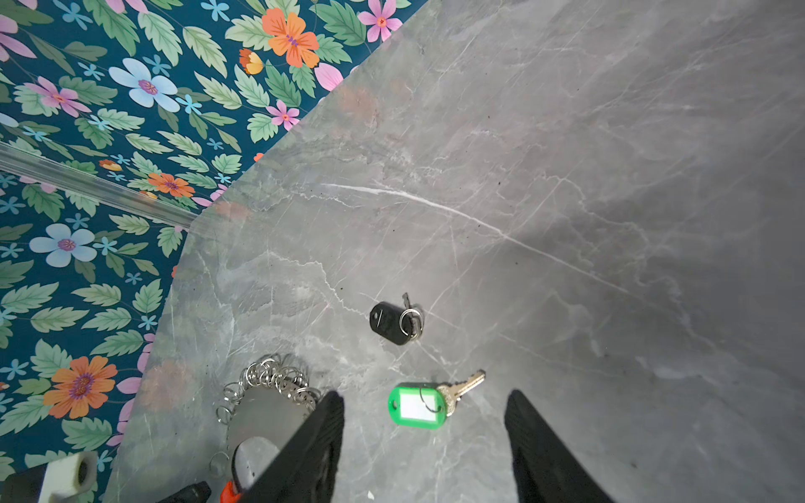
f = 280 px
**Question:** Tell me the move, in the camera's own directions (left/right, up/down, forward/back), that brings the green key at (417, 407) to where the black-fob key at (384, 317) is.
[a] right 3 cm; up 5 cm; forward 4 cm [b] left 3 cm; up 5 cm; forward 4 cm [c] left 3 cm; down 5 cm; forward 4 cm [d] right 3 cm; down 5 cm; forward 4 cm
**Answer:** b

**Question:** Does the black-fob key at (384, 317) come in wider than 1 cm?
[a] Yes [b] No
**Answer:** a

